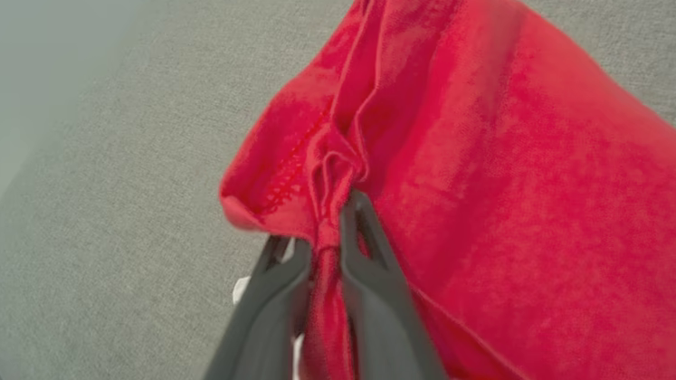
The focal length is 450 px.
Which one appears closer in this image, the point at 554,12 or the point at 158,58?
the point at 554,12

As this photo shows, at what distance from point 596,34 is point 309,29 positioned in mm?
197

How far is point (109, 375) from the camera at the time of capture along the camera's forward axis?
0.272 m

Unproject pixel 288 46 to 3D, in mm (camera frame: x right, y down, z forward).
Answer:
(-39, -114, 345)

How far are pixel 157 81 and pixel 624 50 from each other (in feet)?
1.172

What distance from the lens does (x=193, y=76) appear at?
0.376 metres

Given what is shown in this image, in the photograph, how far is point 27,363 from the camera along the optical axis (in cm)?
30.9

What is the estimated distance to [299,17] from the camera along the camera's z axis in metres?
0.360

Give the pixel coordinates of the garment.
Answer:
(544, 205)

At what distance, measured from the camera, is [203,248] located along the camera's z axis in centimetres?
28.1

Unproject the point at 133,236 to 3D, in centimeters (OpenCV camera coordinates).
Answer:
(-14.7, 3.4, 31.3)

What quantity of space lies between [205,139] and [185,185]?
0.126ft

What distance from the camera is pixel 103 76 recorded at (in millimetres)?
453

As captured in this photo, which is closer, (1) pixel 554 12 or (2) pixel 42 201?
(1) pixel 554 12

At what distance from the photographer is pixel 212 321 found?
0.255 m

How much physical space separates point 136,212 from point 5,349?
149 millimetres

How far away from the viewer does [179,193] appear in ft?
1.024
